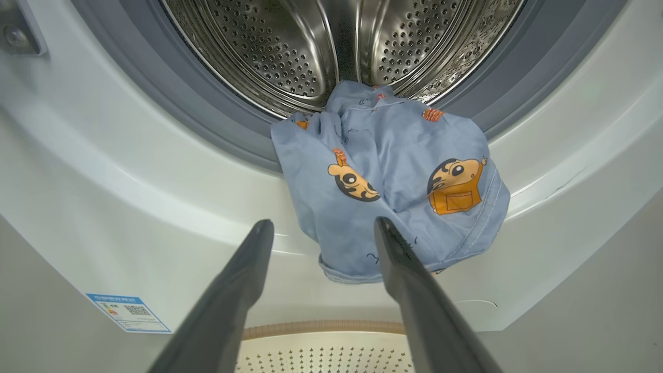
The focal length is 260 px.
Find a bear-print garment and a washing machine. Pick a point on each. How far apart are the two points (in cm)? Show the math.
Bear-print garment: pixel (393, 176), depth: about 18.2 cm
Washing machine: pixel (103, 207), depth: about 18.7 cm
Difference in the image plane: about 21.7 cm
Depth difference = 18.7 - 18.2 = 0.5 cm
Distance = sqrt(difference in the image plane^2 + depth difference^2) = sqrt(21.7^2 + 0.5^2) = 21.7 cm
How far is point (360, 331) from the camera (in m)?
0.281
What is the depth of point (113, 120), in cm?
16.0
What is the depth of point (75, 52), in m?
0.133
